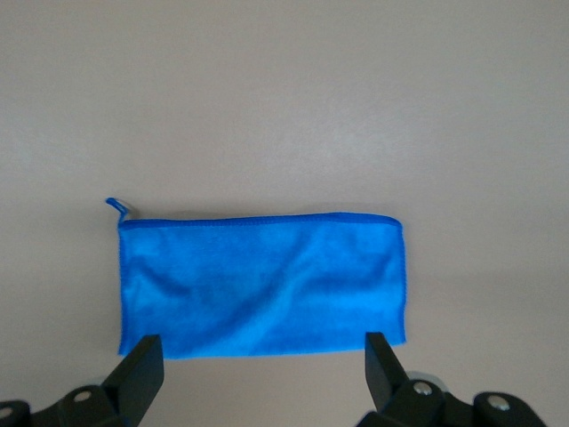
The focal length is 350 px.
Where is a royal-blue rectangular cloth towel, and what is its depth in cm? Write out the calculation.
Position in the image: (287, 284)
Edges: (120, 278), (405, 283)
Span in the image = √((405 − 120)² + (283 − 278)²) = 285 px
Actual span ≈ 29.2 cm
Depth = focal length × actual span / span in the image = 350 × 29.2 / 285 = 35.9 cm
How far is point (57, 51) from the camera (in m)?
0.33
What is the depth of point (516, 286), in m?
0.36
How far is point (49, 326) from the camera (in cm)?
35.9
